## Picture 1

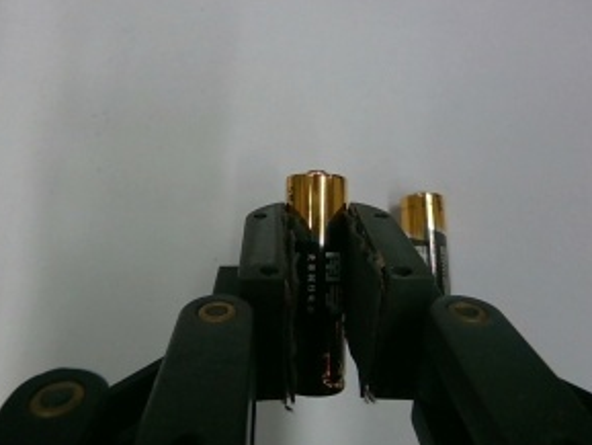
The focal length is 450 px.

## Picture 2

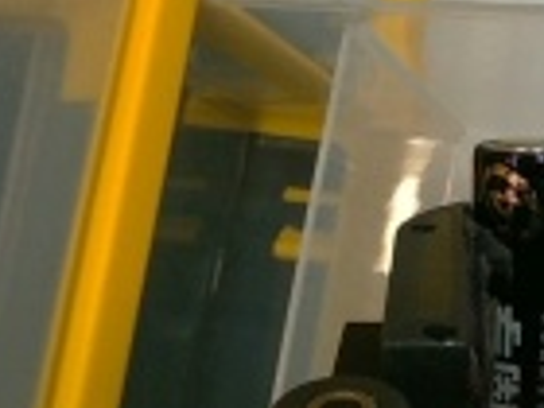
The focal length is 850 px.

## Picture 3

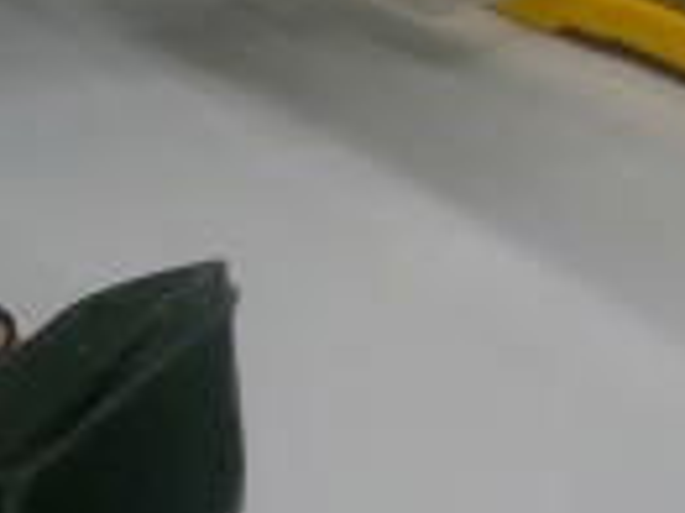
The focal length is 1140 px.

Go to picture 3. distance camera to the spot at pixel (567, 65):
41.8 cm.
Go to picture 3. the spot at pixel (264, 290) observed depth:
29.6 cm.
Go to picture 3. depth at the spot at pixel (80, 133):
36.6 cm.
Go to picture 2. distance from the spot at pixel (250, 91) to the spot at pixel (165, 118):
7.6 cm.
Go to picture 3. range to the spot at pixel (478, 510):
23.0 cm.
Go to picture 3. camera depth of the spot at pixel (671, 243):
31.5 cm.
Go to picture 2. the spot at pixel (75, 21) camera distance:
15.4 cm.
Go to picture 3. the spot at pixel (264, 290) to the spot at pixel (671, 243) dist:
11.4 cm.
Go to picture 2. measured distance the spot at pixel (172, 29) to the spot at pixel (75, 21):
1.8 cm.
